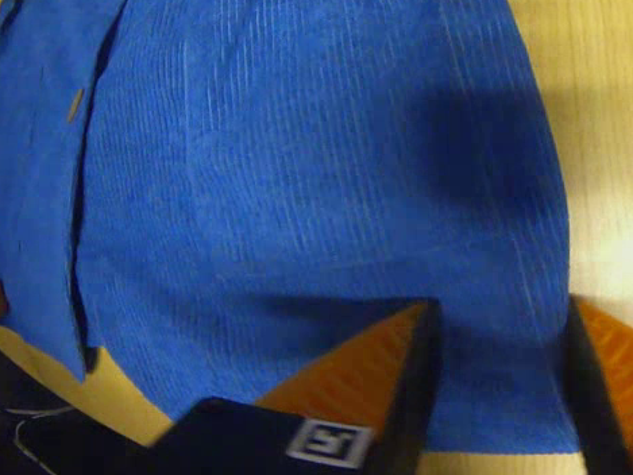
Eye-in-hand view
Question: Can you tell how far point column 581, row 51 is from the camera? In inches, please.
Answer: 4.6 in.

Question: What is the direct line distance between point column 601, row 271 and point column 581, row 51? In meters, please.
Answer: 0.091 m.

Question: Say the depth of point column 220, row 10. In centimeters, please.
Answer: 17.4 cm.

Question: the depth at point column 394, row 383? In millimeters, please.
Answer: 109 mm.

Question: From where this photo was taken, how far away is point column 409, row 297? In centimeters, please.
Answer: 14.9 cm.

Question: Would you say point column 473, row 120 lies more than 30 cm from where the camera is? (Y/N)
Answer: N.

